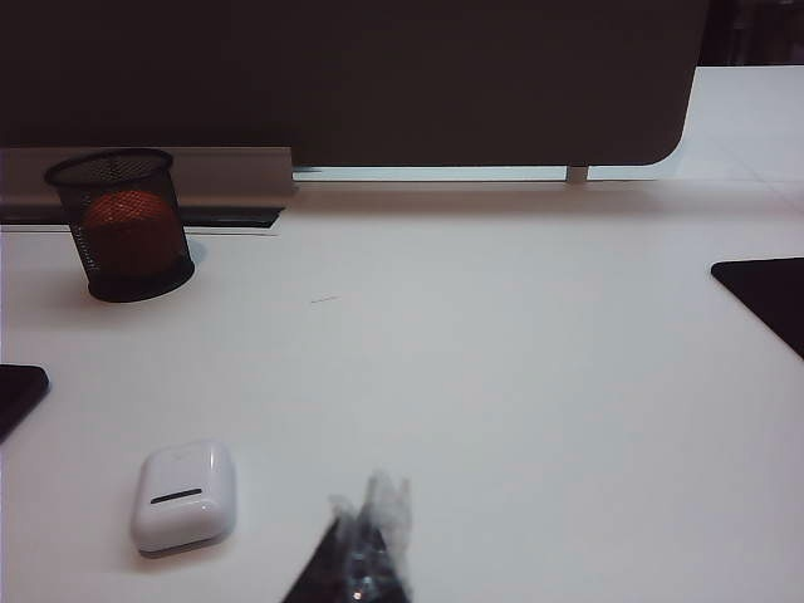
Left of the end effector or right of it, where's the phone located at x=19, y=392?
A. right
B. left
B. left
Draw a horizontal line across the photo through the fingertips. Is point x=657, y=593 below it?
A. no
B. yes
B. yes
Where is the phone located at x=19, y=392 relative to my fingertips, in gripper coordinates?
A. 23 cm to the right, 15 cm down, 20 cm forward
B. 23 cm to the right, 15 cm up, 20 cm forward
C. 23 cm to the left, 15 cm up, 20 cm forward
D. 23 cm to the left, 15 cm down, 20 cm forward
D. 23 cm to the left, 15 cm down, 20 cm forward
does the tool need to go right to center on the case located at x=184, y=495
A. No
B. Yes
A. No
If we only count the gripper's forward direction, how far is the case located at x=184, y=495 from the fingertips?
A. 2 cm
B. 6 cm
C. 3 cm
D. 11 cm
D. 11 cm
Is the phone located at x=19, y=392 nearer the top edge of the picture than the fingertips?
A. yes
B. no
A. yes
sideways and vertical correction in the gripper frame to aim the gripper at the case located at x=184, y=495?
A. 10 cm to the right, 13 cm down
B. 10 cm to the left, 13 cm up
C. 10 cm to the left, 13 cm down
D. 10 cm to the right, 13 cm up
C. 10 cm to the left, 13 cm down
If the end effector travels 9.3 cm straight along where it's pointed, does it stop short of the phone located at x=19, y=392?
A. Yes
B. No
A. Yes
